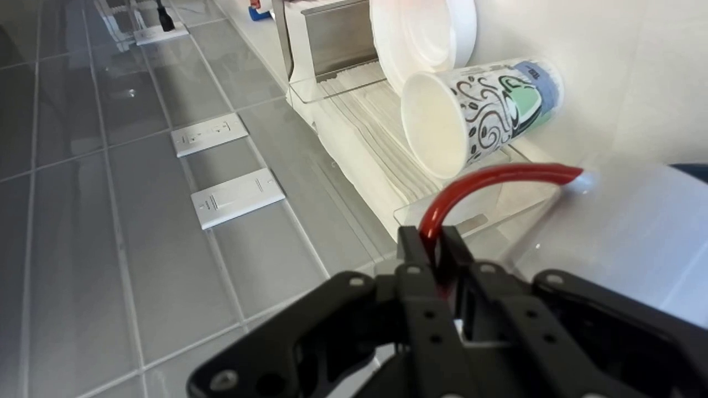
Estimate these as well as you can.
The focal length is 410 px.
the cup at [470, 106] depth from viewpoint:
0.290 metres.
the cup at [470, 106] width estimate:
0.068 metres.
the cup at [470, 106] tip-to-tip length:
0.126 metres.
